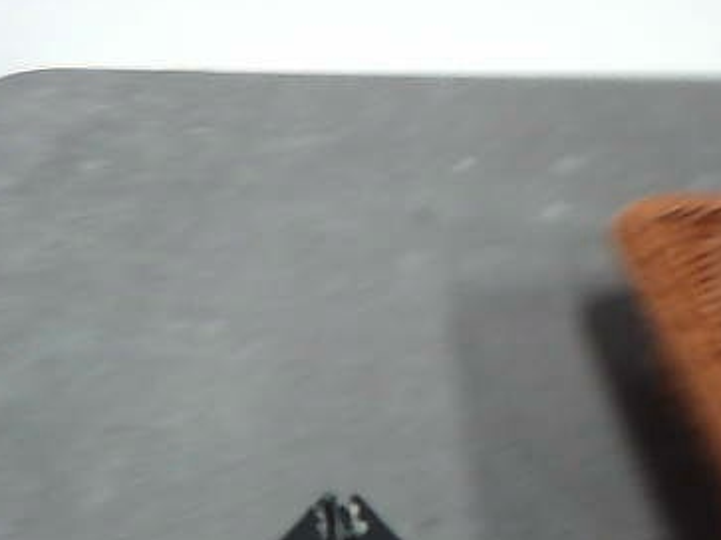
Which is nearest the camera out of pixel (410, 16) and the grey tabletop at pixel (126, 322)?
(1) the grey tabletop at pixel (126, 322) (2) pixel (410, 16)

1

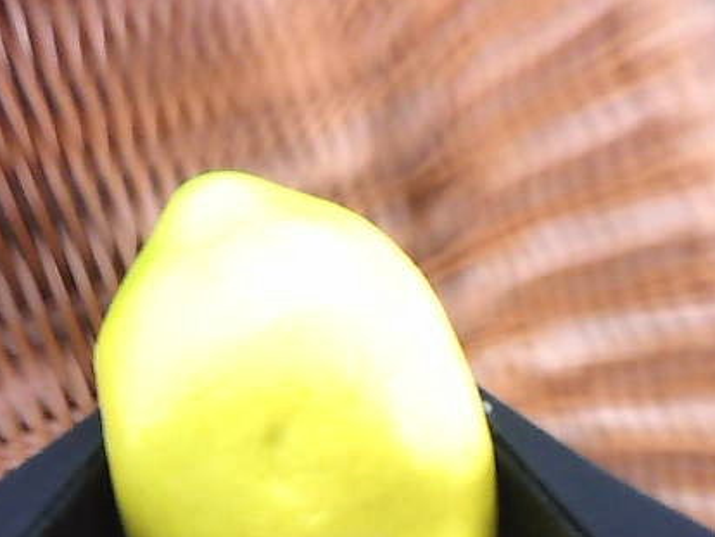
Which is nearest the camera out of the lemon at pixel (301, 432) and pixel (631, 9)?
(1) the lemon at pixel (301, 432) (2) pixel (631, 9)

1

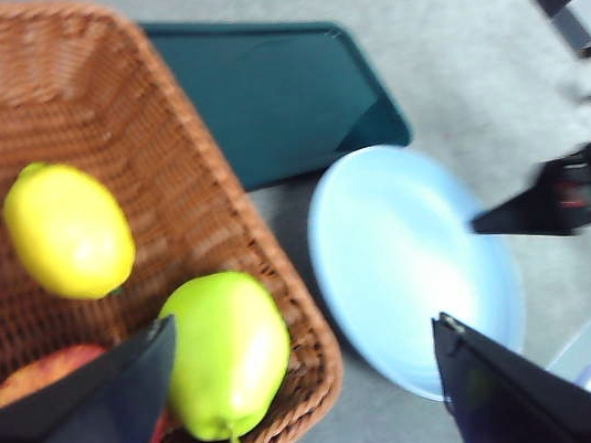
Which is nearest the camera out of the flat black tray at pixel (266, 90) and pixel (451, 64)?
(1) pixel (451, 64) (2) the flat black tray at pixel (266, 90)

2

